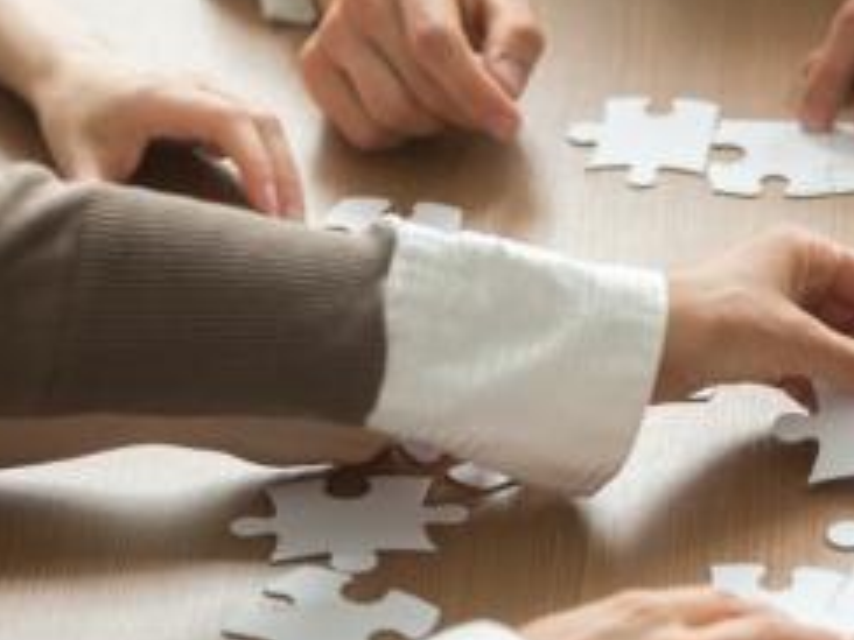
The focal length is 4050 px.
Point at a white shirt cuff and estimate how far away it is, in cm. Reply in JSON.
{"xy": [519, 354], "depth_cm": 150.3}
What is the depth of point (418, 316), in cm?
149.6
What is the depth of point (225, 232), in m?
1.50
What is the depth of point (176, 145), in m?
1.72
